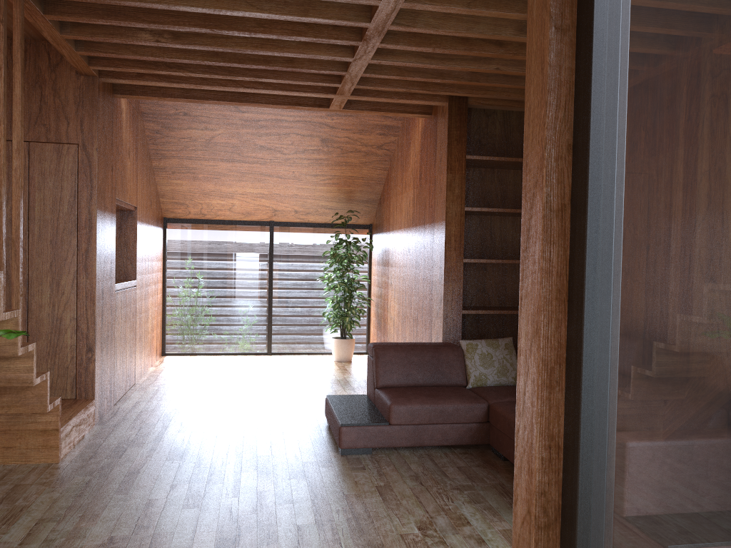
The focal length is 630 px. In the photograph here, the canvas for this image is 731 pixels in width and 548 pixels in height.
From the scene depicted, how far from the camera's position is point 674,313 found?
0.93m

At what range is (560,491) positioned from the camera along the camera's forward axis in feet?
3.97

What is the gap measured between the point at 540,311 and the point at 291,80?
3.34 metres

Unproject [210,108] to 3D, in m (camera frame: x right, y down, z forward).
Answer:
(-1.49, -1.52, 5.71)

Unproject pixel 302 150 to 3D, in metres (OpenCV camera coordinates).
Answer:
(-0.73, -1.27, 6.29)

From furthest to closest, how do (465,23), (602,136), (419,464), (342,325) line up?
(342,325), (419,464), (465,23), (602,136)

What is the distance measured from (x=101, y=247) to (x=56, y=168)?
1.89 feet

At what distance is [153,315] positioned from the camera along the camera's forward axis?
21.3 feet

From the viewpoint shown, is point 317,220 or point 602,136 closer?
point 602,136

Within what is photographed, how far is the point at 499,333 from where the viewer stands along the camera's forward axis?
16.9 ft

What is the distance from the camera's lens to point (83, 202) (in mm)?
4135

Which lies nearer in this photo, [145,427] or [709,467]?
[709,467]

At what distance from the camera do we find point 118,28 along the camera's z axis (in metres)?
3.40

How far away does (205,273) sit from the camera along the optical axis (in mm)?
7230

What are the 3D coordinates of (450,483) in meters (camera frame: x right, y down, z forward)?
(0.38, 1.06, 3.25)

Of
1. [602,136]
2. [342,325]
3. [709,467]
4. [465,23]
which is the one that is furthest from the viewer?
[342,325]

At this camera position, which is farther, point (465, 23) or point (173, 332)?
point (173, 332)

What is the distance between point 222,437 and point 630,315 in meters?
3.39

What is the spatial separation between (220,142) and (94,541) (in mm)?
4312

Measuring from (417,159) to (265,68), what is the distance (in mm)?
1896

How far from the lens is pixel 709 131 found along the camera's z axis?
2.85ft

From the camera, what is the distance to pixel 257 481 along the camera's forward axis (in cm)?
321

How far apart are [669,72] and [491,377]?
3.42 metres
